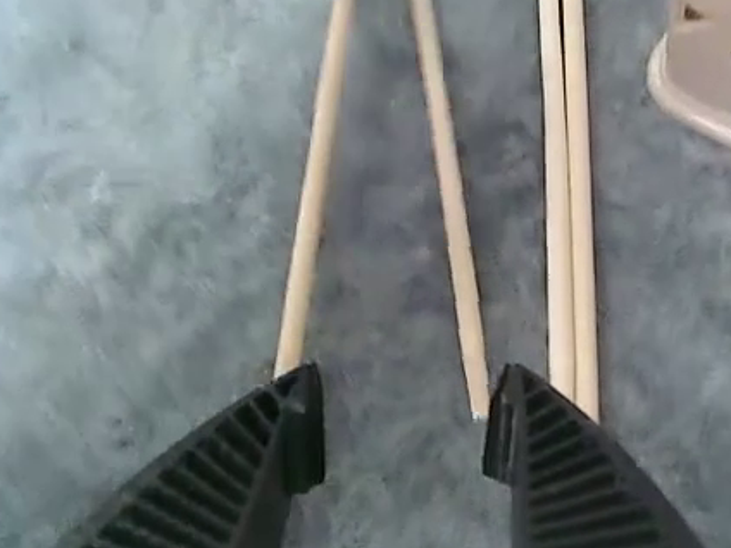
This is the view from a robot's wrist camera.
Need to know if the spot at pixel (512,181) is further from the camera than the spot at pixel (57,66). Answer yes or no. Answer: No
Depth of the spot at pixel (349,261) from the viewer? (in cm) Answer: About 22.1 cm
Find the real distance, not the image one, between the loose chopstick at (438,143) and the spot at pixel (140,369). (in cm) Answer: About 10.7 cm
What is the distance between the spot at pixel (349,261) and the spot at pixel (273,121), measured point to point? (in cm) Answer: About 5.4 cm
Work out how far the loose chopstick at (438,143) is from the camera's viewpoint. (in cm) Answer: About 22.6 cm
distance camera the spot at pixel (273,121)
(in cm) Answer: About 24.1 cm
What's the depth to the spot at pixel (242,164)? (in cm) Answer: About 23.7 cm
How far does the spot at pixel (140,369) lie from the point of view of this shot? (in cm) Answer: About 22.3 cm
